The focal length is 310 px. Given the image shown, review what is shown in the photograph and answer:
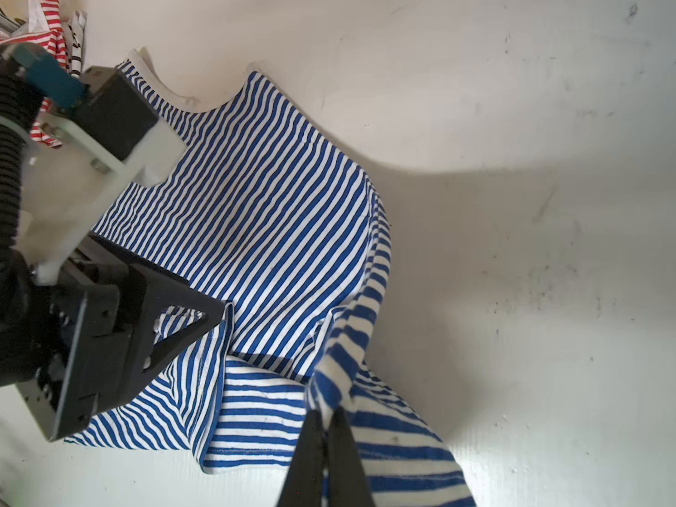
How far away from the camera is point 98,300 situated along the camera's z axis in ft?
0.388

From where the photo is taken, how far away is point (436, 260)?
20.0cm

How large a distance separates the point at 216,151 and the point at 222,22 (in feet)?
0.438

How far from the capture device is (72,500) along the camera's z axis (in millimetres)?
328

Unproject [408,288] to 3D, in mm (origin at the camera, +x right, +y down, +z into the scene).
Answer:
(47, 22, 205)

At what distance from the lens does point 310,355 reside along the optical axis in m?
0.224

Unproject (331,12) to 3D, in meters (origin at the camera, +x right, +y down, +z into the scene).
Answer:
(-0.006, -0.188, 0.253)

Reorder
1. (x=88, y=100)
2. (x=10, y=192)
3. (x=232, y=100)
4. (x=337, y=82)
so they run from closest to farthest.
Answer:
(x=10, y=192)
(x=88, y=100)
(x=337, y=82)
(x=232, y=100)

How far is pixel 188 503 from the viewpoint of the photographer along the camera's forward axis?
260 mm

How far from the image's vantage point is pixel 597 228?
170 mm

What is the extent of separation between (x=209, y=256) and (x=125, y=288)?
0.422ft

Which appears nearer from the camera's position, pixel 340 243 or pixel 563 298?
pixel 563 298

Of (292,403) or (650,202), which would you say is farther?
(292,403)

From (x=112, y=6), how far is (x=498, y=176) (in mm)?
534

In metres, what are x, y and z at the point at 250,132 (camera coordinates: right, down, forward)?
(-0.078, -0.102, 0.268)

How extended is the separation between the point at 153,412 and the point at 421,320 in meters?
0.260

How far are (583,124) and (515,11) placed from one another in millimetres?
83

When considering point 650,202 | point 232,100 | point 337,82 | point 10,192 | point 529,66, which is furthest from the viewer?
point 232,100

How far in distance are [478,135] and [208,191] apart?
22.8 cm

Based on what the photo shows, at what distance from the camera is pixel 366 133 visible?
22.8 cm

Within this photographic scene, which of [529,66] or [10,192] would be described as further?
[529,66]

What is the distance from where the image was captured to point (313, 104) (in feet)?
0.820

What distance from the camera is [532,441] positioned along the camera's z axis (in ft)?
0.562
